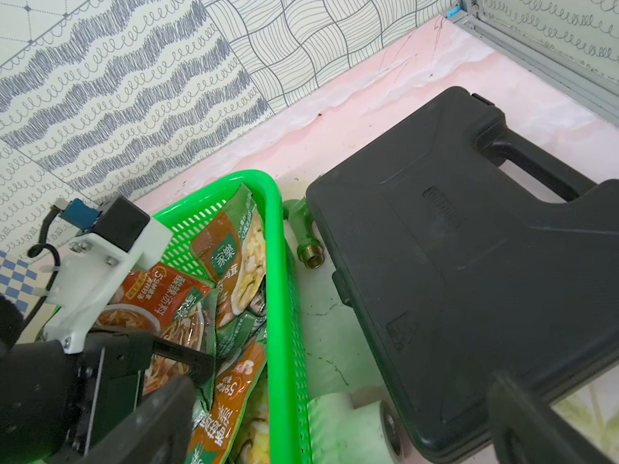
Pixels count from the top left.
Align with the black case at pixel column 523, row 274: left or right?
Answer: right
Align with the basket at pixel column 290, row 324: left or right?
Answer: left
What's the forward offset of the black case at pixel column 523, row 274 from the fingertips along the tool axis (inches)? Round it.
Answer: 3 inches
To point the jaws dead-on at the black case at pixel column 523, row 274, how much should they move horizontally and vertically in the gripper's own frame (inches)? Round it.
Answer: right by 4 inches, down by 1 inch
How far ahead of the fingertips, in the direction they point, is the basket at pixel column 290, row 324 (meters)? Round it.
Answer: 0.09 meters
